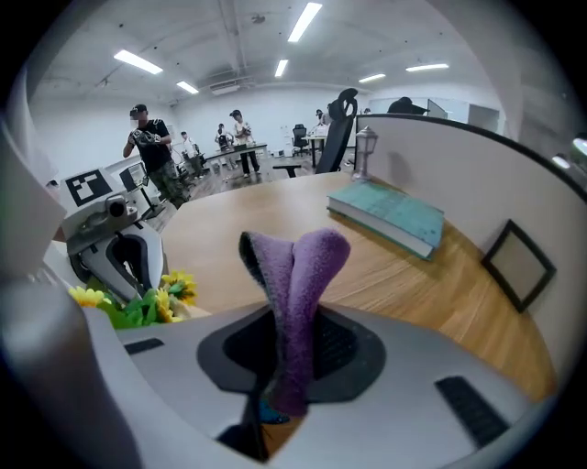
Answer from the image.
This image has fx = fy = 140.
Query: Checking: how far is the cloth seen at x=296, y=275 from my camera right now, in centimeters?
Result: Around 8.7 cm
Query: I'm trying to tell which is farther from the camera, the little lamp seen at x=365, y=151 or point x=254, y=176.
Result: Point x=254, y=176
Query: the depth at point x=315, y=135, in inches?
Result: Around 112.5 in
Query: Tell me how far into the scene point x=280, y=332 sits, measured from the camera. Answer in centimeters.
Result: Around 7.6 cm
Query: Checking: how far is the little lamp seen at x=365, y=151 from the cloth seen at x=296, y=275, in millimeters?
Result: Around 479 mm
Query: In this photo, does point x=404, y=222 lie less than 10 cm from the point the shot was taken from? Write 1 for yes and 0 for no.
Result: 0
